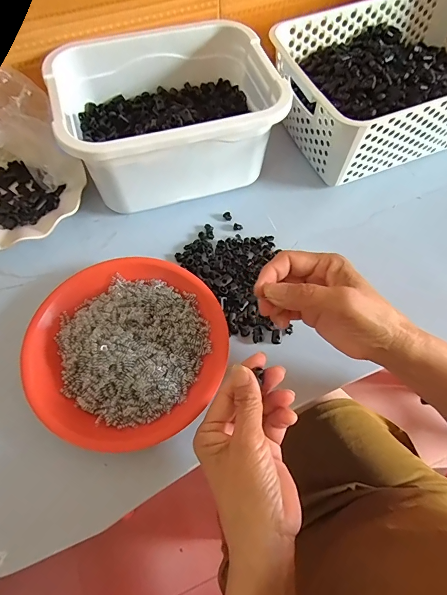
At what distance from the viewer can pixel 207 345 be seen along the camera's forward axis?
36.9cm

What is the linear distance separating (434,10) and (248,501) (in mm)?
661

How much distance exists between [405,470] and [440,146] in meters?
0.425

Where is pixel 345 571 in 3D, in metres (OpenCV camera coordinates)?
(0.091, 0.206, 0.270)

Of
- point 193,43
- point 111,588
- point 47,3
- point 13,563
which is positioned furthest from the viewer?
point 111,588

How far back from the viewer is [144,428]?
1.074 feet

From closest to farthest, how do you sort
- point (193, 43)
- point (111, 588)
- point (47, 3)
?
1. point (47, 3)
2. point (193, 43)
3. point (111, 588)

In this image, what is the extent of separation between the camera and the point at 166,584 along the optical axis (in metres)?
0.825

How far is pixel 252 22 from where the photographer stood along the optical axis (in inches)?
18.95

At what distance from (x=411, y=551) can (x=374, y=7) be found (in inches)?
23.87

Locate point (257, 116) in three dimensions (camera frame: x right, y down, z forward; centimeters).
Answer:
(3.5, -18.7, 37.2)

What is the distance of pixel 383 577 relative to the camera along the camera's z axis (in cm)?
23.9

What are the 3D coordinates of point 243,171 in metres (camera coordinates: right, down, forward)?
(0.026, -0.160, 0.458)

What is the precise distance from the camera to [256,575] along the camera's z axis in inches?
8.70

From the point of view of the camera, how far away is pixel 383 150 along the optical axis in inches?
17.34

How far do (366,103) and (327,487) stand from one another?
18.43 inches

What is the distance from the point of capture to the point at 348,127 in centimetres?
38.3

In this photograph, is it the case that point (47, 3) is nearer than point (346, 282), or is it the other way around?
point (346, 282)

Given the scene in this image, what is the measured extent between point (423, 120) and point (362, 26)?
0.607 ft

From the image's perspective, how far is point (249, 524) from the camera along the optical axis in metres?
0.226

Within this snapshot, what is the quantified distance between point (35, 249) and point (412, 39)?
0.607m

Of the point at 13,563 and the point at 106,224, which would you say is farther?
the point at 106,224

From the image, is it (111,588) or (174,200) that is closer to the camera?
(174,200)
